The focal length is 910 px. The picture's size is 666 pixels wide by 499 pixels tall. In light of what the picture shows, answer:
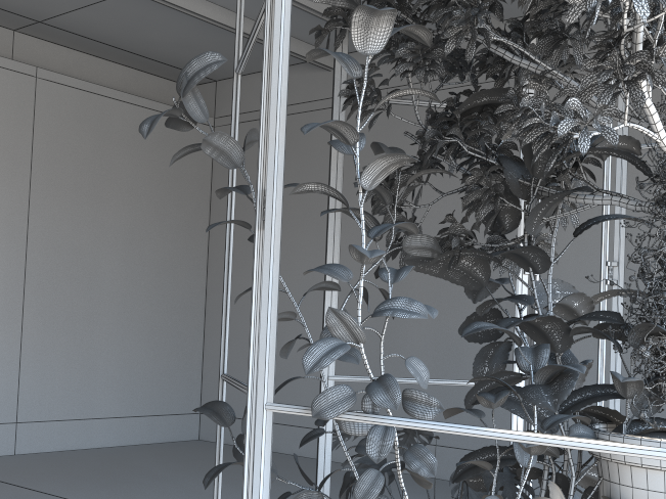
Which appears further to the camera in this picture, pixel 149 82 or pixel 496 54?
pixel 149 82

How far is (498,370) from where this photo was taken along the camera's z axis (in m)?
3.22

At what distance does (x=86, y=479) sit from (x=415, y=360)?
5.99 m

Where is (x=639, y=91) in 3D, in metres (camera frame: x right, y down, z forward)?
(0.69, -0.36, 2.14)

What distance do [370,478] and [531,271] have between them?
3.22 ft

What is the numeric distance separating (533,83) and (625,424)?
3.37ft

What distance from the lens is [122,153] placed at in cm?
983

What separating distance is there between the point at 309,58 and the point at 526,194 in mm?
1103

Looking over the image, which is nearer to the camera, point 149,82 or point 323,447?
point 323,447

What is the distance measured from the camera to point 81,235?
9.35 meters

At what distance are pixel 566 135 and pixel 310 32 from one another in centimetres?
153

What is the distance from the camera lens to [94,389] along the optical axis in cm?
942

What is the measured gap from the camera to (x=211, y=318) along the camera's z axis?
421 inches

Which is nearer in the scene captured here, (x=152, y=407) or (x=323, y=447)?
(x=323, y=447)

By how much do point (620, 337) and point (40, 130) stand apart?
7.47 meters

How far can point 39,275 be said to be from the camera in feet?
29.3

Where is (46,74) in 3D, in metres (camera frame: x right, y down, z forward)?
(-2.90, -1.78, 9.07)

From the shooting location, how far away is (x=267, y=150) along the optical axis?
247 cm

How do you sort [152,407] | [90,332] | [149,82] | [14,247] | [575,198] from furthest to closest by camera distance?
[149,82] > [152,407] > [90,332] > [14,247] > [575,198]

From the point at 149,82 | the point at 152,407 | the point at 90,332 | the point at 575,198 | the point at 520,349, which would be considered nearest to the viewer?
the point at 520,349

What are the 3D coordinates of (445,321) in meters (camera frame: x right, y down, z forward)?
(1.07, 0.69, 8.77)

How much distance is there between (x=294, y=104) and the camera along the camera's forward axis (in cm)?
1022

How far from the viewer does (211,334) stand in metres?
10.7
